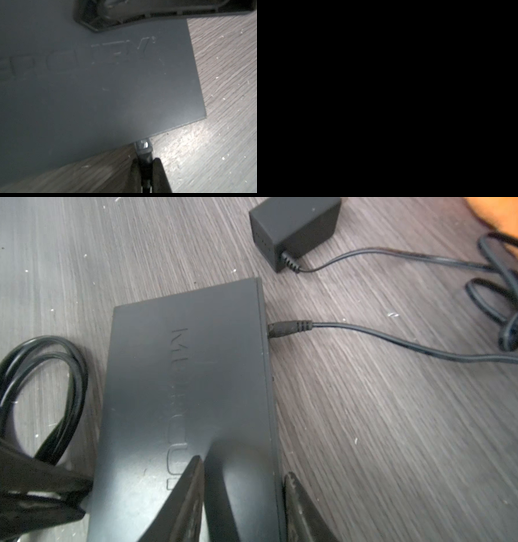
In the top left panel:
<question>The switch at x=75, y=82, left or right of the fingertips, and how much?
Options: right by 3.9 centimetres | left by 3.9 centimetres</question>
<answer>left by 3.9 centimetres</answer>
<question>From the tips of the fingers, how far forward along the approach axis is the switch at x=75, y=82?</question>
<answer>0.8 centimetres.</answer>
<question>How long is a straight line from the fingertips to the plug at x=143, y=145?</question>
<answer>2.0 centimetres.</answer>
